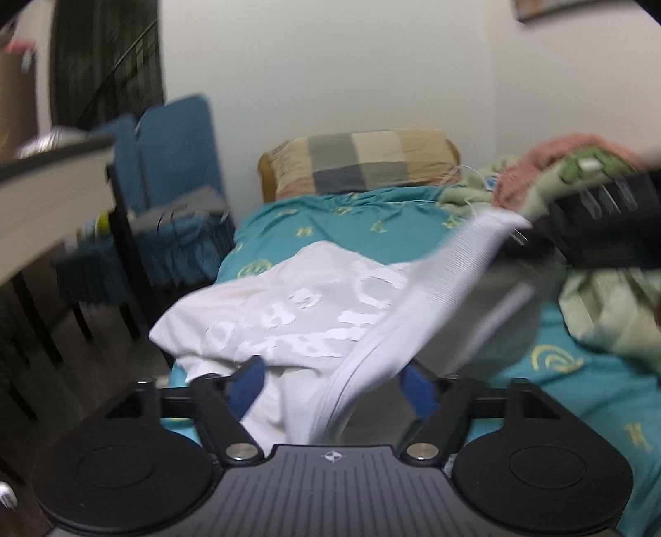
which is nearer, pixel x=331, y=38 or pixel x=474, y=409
pixel x=474, y=409
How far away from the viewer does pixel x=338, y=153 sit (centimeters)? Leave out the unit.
104.9
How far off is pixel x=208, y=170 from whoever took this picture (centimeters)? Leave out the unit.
124.2
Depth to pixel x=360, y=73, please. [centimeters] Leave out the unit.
109.2
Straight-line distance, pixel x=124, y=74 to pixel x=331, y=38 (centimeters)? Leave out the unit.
108.6
